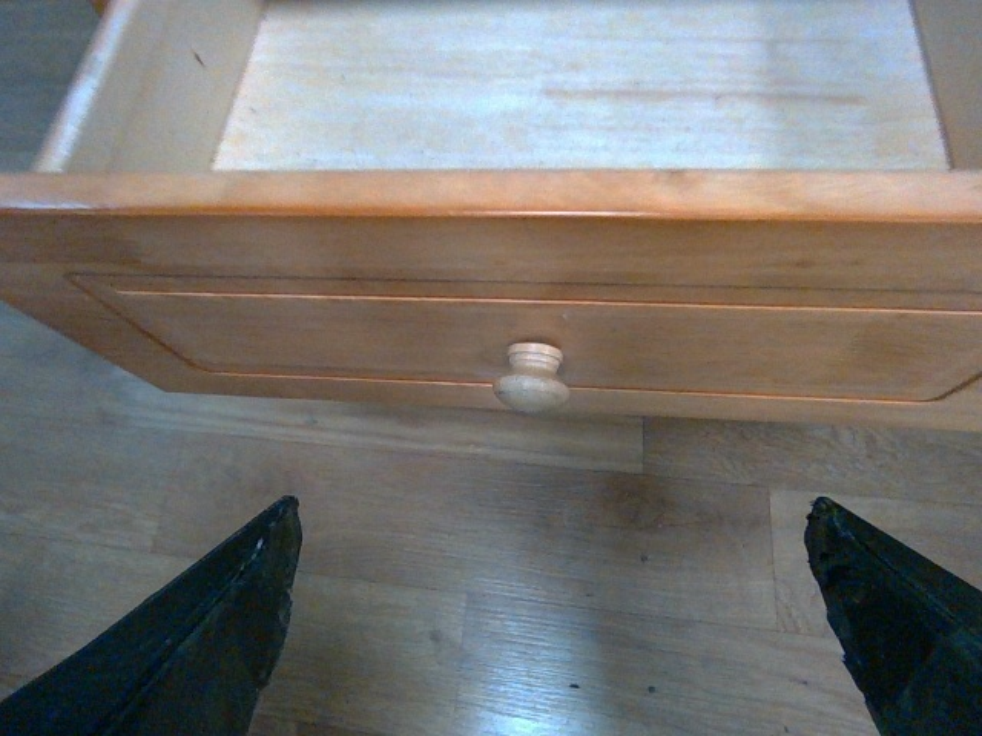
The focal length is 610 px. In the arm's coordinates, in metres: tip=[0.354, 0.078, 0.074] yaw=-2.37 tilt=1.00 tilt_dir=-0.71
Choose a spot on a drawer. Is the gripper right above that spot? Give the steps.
Drawer: at (507, 247)
Going straight down, the gripper lands at: (572, 645)
Error right in the picture ~ -0.008 m
Error up in the picture ~ 0.071 m
Picture right, in the arm's axes = (cos(yaw), sin(yaw)) = (cos(-2.37), sin(-2.37)) = (-0.717, -0.697)
Picture up, in the arm's axes = (-sin(yaw), cos(yaw)) = (0.697, -0.717)
Move = error right * picture right + error up * picture up = -0.008 * (-0.717, -0.697) + 0.071 * (0.697, -0.717) = (0.055, -0.045) m
Goal = tip + move = (0.354, 0.078) + (0.055, -0.045) = (0.409, 0.033) m
Length of the move = sqrt(0.055**2 + (-0.045)**2) = 0.071 m
Lined up (within 0.02 m)? 0.071 >= 0.02, so no
